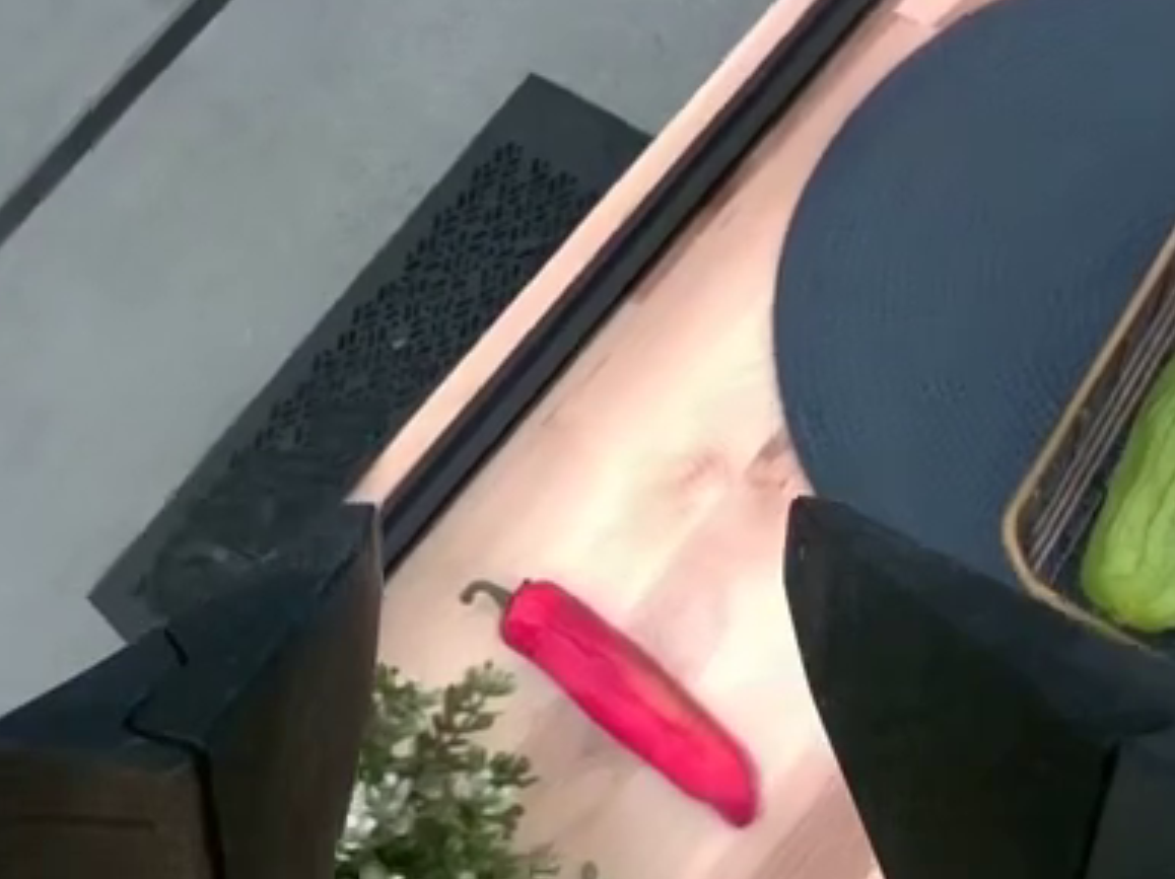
Q1. Does the red pepper at column 613, row 679 surpass 7cm in width? (yes/no)
A1. no

Q2. Distance between the leafy plant at column 430, row 856 and the red pepper at column 613, row 679 please
Give it in centimeters. A rough figure will do.
A2. Measured point to point, the leafy plant at column 430, row 856 and the red pepper at column 613, row 679 are 13cm apart.

Q3. How far back from the lens is the cucumber at column 1161, row 530? Give it in centimeters. A rough figure will do.
A3. The distance from the camera to the cucumber at column 1161, row 530 comes out to 34cm.

Q4. how long is the red pepper at column 613, row 679
Give it in centimeters. A rough figure will do.
A4. Measured along its longest side, the red pepper at column 613, row 679 is about 13cm.

